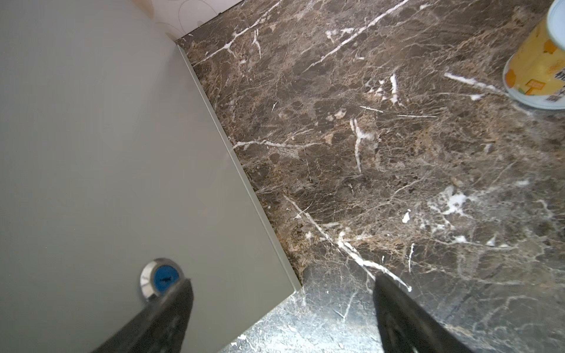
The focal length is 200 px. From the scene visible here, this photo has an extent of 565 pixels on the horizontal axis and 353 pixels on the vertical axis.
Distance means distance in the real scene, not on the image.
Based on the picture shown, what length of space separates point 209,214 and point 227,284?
6.1cm

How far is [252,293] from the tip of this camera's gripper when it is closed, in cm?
8.9

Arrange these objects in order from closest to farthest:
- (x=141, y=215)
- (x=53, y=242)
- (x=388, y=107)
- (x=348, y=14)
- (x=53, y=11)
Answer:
(x=53, y=242) < (x=141, y=215) < (x=53, y=11) < (x=388, y=107) < (x=348, y=14)

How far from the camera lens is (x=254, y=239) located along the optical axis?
22.2 cm

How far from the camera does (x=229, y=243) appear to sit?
0.183 m

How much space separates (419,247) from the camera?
0.681 feet

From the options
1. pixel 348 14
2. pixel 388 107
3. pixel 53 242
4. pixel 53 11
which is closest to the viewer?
pixel 53 242

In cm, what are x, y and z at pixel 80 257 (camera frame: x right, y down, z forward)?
(-9.0, 3.4, 8.8)

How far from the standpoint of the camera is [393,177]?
9.15 inches

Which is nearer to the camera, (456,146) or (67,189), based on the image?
(67,189)

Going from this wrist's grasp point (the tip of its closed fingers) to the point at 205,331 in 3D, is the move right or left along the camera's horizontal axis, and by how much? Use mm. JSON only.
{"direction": "left", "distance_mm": 44}

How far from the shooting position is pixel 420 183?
0.220 meters

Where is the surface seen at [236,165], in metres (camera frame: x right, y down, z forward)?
(-0.072, -0.014, 0.307)

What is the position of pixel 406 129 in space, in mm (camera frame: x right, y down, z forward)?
(149, -51, 238)

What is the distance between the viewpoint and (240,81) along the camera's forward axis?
1.219 feet

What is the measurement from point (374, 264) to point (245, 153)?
0.761 ft

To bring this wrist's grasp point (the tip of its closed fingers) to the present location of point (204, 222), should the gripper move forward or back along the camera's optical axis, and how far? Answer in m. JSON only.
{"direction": "forward", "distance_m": 0.076}

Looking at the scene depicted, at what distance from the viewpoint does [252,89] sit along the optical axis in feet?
1.159

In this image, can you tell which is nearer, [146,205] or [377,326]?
[146,205]

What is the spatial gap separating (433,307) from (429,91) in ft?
0.727

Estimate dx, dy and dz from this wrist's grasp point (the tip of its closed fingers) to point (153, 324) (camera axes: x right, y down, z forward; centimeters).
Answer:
(-4.4, -0.2, -2.6)

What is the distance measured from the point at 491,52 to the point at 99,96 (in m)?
0.390

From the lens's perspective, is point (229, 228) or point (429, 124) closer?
point (229, 228)

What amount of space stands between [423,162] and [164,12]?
2.023 feet

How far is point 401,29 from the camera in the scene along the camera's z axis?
0.880ft

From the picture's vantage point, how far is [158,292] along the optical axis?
0.336 feet

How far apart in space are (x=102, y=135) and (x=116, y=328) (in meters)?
0.114
